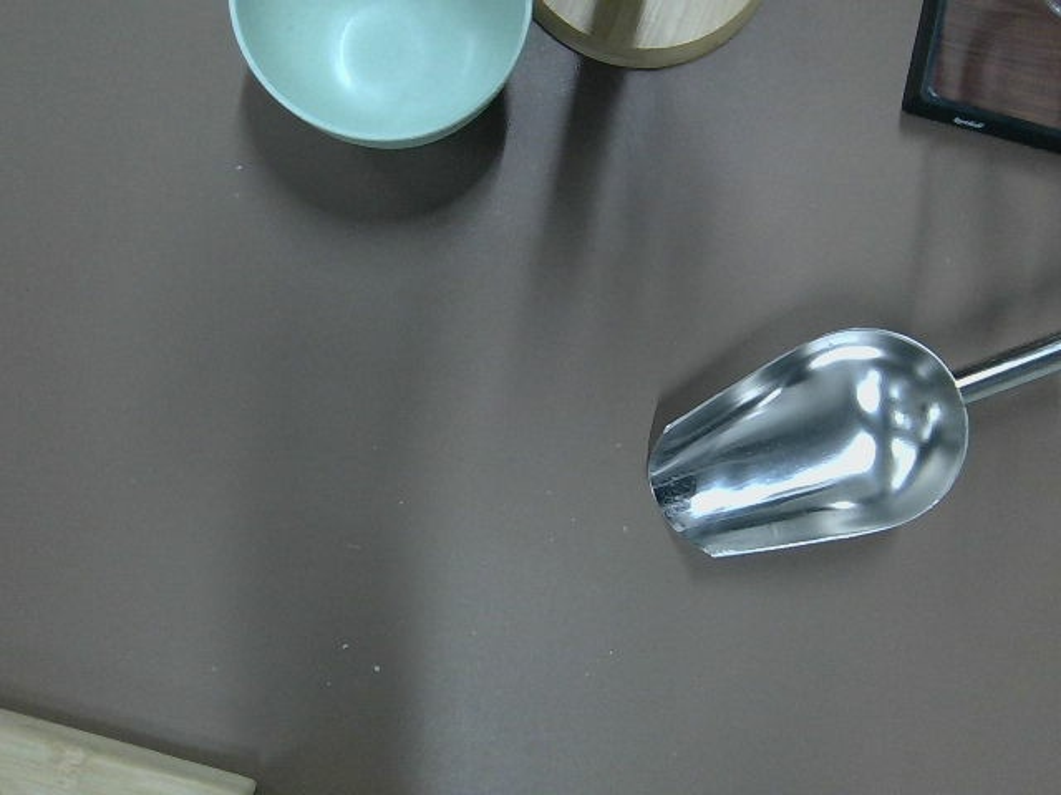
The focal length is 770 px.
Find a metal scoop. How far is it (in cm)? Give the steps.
Pixel: (838, 443)
Opposite edges: (839, 331), (879, 529)
Apparent span = √((879 − 839)² + (529 − 331)²) = 202 px
Actual span ≈ 9.9 cm
Depth = focal length × actual span / apparent span = 770 × 9.9 / 202 = 37.7 cm
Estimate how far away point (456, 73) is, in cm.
38.3
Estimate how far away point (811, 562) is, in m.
0.398
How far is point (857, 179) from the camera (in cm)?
40.9
